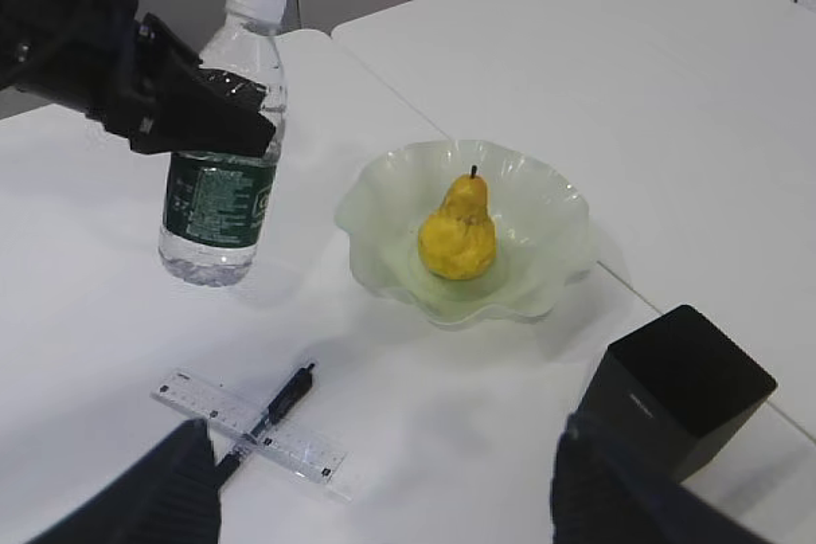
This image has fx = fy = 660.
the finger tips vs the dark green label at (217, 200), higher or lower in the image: lower
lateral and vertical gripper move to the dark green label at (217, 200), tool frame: left 9cm, then down 3cm
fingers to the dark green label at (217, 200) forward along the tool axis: 26cm
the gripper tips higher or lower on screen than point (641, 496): higher
